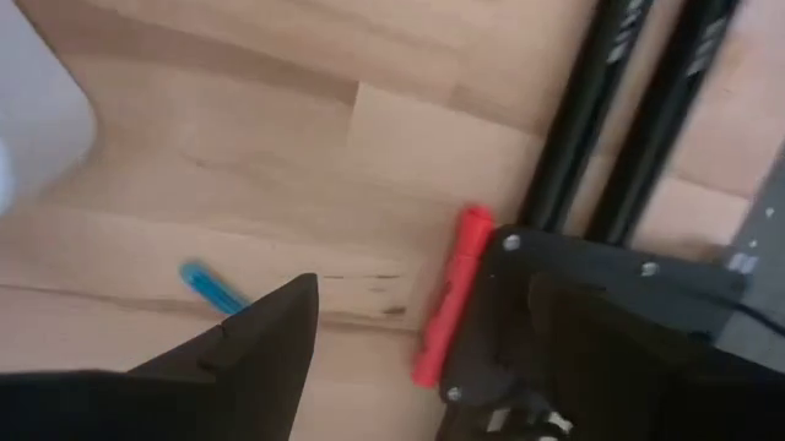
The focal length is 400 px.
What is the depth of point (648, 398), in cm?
6.5
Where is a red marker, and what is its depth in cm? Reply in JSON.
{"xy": [448, 301], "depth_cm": 24.2}
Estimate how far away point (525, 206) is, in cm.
24.7
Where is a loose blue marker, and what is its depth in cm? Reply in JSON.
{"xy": [211, 286], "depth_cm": 21.7}
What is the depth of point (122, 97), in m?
0.182
